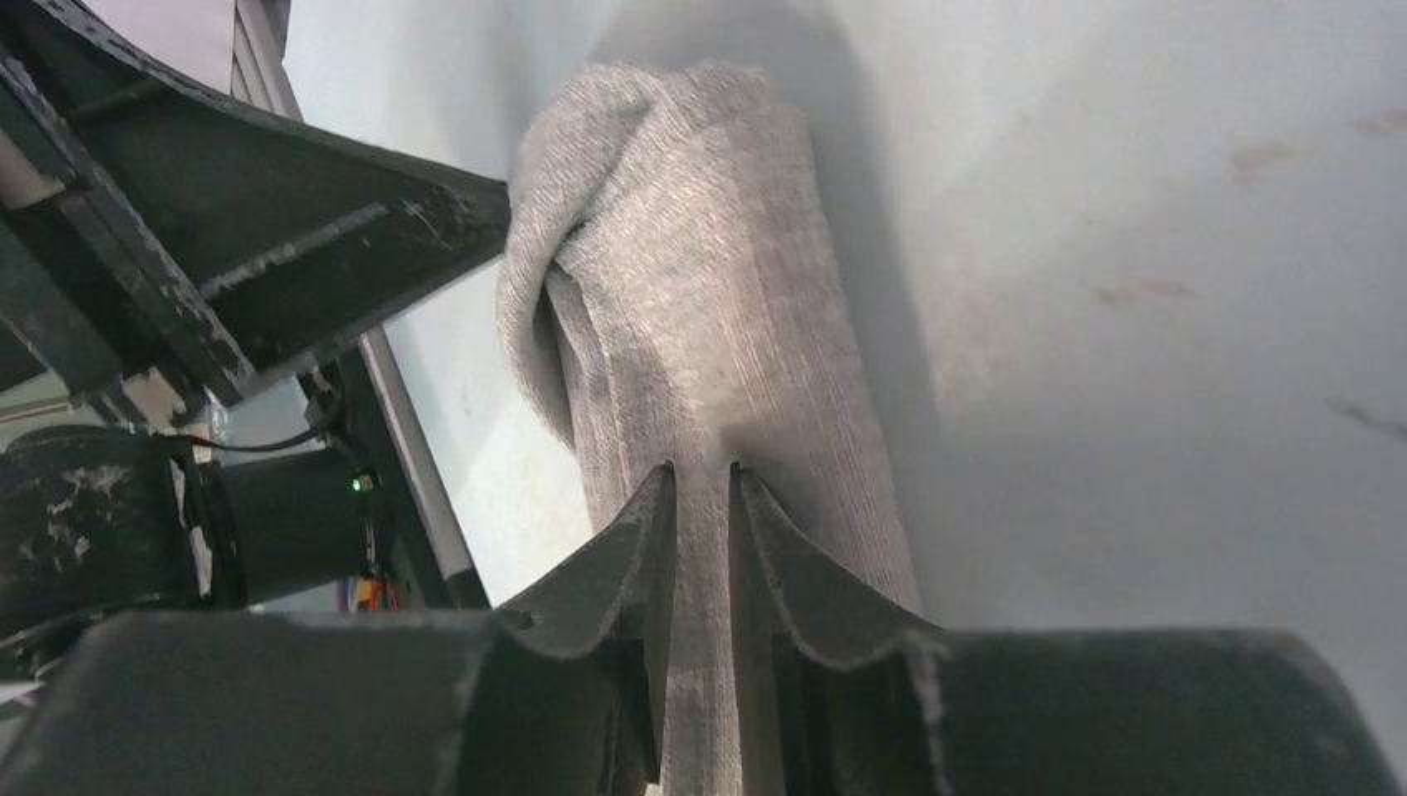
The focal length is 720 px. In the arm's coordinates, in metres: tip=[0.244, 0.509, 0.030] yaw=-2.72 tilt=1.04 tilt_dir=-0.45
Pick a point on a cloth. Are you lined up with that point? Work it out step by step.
Cloth: at (681, 352)
Spot straight below the gripper: (701, 479)
Gap right in the picture ≈ 0.001 m
Gap up in the picture ≈ 0.027 m
Picture right, in the arm's axes = (cos(yaw), sin(yaw)) = (cos(-2.72), sin(-2.72)) = (-0.912, -0.409)
Picture up, in the arm's axes = (-sin(yaw), cos(yaw)) = (0.409, -0.912)
Move = gap right × picture right + gap up × picture up = 0.001 × (-0.912, -0.409) + 0.027 × (0.409, -0.912) = (0.010, -0.025) m
New position = tip + move = (0.244, 0.509) + (0.010, -0.025) = (0.254, 0.484) m
Distance to move = √(0.010² + (-0.025)²) = 0.027 m
Lined up (within 0.02 m)? 0.027 ≥ 0.02, so no
